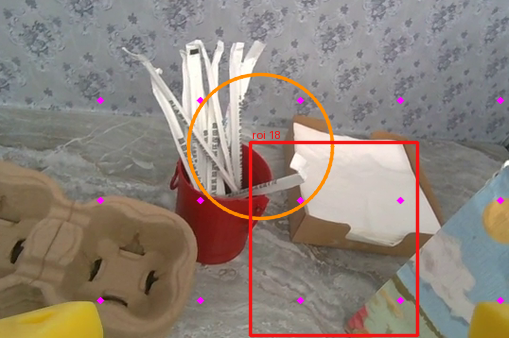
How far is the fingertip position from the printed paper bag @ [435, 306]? 0.259 m
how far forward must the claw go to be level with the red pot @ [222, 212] 0.250 m
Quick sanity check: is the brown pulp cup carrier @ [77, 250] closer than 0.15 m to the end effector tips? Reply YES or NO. NO
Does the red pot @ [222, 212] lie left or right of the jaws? Left
